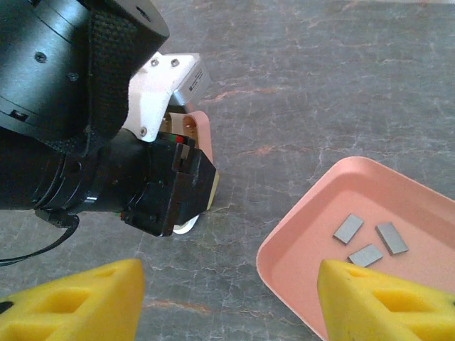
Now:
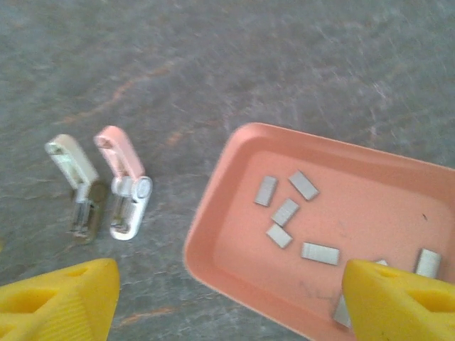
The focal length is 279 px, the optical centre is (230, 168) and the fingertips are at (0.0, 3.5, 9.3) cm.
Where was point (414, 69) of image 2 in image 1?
out of view
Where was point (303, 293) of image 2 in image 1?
out of view
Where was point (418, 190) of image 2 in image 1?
out of view
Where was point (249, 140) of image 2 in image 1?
[349, 174]
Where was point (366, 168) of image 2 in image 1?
out of view
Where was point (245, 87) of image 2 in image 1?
[348, 130]
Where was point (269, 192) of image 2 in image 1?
[352, 231]
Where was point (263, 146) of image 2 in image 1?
[357, 186]
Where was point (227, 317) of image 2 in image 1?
out of view
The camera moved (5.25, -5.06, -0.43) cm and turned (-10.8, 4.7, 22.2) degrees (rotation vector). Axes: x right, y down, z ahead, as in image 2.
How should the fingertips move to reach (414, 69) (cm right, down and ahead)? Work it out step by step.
Same point in image 1: out of view, so can't triangulate
Depth by eye: about 24.9 cm
Right of the camera: about 16.7 cm
Down from the camera: about -9.0 cm
Offset = (right, down, depth) - fingertips = (16.7, -9.0, 24.9) - (0.0, 3.5, 9.3) = (16.7, -12.5, 15.6) cm
Would closing now pinch that exact spot? no
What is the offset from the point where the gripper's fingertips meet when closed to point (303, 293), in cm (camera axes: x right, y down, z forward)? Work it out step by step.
Same point in image 1: out of view, so can't triangulate
Depth by eye: about 21.5 cm
Right of the camera: about 5.7 cm
Down from the camera: about 9.8 cm
Offset = (right, down, depth) - fingertips = (5.7, 9.8, 21.5) - (0.0, 3.5, 9.3) = (5.7, 6.3, 12.2) cm
Would closing now pinch that exact spot? no
